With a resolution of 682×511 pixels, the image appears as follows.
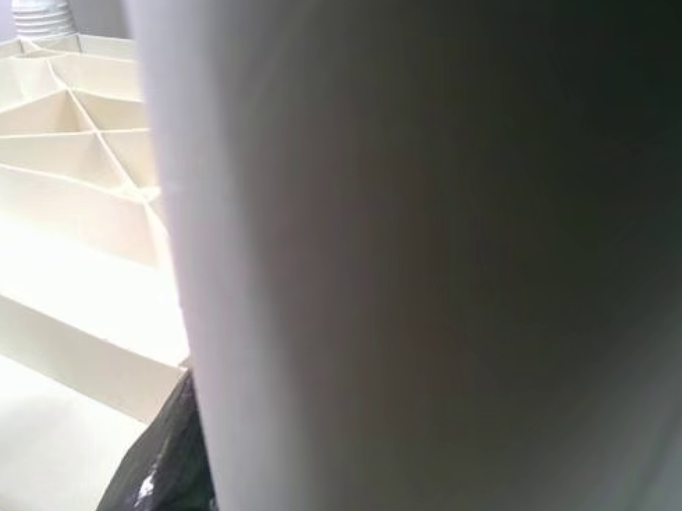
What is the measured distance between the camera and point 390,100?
4.7 cm

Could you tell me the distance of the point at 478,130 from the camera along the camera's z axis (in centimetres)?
4.6

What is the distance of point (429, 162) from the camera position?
47mm

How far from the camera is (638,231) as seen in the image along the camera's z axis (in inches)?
1.90

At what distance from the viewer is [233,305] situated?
6.1 cm

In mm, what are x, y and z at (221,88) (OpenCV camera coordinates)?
(-10, -14, 46)

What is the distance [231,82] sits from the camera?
0.149 ft

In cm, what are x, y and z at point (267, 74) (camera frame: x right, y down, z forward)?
(-0.6, -1.4, 4.4)

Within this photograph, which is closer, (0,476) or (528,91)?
(528,91)

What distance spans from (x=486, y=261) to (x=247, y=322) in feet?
0.09

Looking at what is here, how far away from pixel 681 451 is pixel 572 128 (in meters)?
0.04

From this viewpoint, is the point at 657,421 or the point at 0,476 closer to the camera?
the point at 657,421

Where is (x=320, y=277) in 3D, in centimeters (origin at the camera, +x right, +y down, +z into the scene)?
(-0.2, 0.2, 5.4)

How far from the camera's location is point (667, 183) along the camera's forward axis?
47 millimetres

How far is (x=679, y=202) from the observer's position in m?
0.05

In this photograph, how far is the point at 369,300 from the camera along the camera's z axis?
53 millimetres

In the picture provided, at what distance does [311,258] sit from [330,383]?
0.042ft

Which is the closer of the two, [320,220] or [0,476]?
[320,220]

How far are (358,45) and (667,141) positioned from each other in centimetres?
2.6
